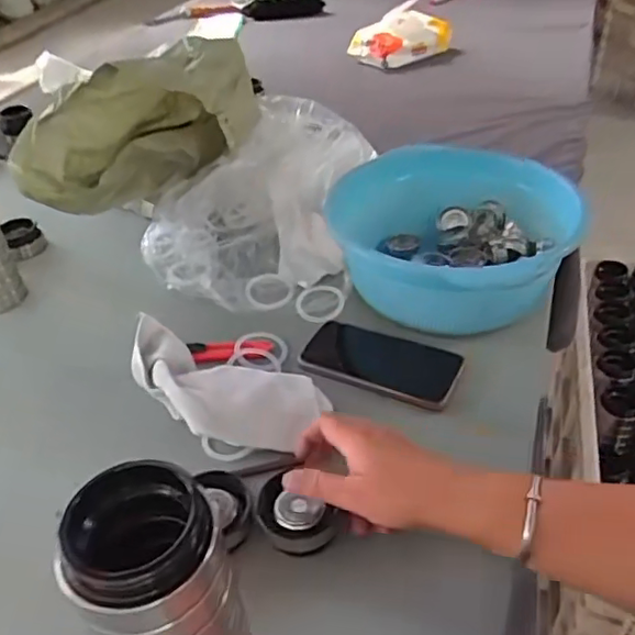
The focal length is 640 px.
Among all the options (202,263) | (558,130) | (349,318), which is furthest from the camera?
(558,130)

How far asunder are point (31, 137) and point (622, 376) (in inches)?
37.23

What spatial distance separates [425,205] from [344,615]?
52.5cm

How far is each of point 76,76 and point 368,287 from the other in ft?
3.696

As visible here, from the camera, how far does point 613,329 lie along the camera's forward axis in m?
1.149

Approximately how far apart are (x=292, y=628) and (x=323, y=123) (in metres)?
0.675

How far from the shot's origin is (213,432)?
581 mm

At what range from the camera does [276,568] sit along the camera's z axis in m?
0.509

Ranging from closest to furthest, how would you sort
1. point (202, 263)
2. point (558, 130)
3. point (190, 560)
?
point (190, 560), point (202, 263), point (558, 130)

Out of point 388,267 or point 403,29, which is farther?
point 403,29

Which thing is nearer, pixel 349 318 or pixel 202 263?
pixel 349 318

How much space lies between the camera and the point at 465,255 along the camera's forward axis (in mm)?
809

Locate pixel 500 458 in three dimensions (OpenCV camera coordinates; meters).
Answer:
(0.175, 0.135, 0.614)

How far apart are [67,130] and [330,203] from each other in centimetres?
32.9

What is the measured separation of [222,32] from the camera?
1.843 metres

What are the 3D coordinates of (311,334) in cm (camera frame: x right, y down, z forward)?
(-0.7, 1.9, 73.6)

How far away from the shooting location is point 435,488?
48.2 centimetres

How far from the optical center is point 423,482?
0.485 meters

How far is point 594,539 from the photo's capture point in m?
0.443

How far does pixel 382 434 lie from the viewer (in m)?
0.514

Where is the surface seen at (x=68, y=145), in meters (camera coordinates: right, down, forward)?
(-0.304, -0.210, 0.785)

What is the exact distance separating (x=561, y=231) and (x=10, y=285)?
70.3 cm

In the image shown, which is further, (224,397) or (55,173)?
(55,173)
